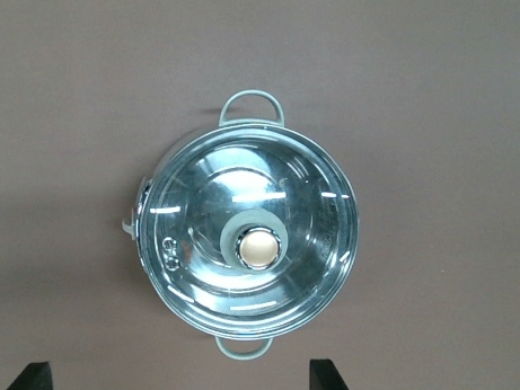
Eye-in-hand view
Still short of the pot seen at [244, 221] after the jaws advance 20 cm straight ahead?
Yes
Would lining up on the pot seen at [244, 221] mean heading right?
Yes
